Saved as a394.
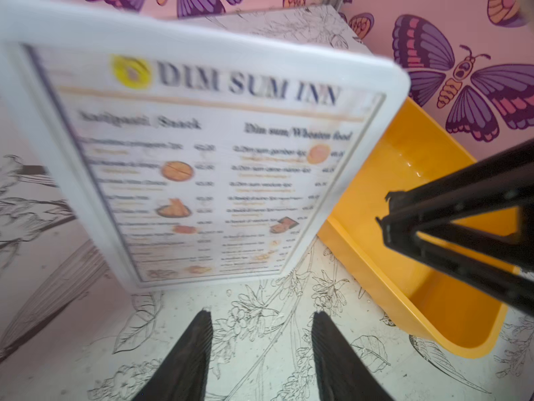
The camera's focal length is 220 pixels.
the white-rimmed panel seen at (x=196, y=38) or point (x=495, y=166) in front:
the white-rimmed panel seen at (x=196, y=38)
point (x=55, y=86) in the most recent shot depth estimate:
3.2 inches
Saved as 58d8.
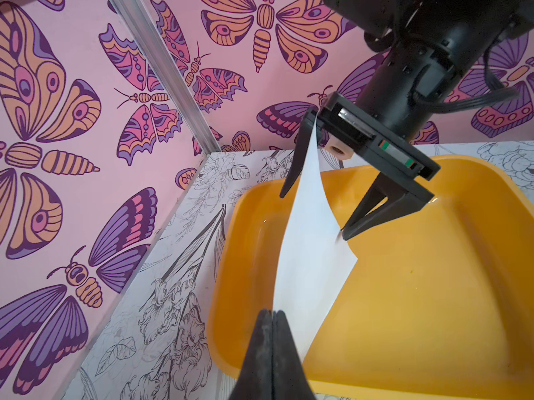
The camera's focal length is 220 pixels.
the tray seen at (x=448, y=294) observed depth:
10.3 inches
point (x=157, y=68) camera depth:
19.6 inches
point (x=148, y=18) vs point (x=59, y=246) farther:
point (x=148, y=18)
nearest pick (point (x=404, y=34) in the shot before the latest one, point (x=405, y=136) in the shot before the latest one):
point (x=405, y=136) in the shot before the latest one
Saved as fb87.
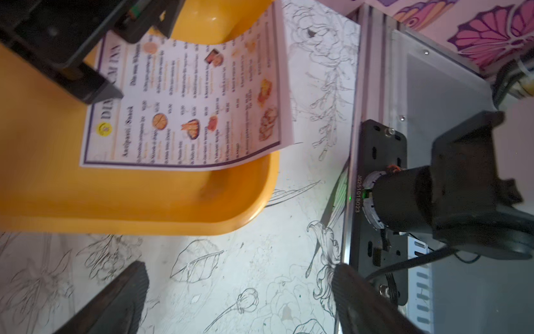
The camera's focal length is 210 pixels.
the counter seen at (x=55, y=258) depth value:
6.1 inches
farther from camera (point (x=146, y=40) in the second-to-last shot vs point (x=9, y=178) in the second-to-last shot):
point (x=146, y=40) in the second-to-last shot
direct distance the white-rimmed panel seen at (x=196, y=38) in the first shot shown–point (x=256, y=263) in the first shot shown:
7.2 inches
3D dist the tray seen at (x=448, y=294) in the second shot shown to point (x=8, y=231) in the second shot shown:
22.6 inches
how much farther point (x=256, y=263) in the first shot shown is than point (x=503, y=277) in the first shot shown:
5.3 inches
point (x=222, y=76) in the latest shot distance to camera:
9.2 inches
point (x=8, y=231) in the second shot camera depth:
12.4 inches
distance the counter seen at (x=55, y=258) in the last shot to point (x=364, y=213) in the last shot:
11.9 inches
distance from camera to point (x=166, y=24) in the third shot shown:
7.0 inches
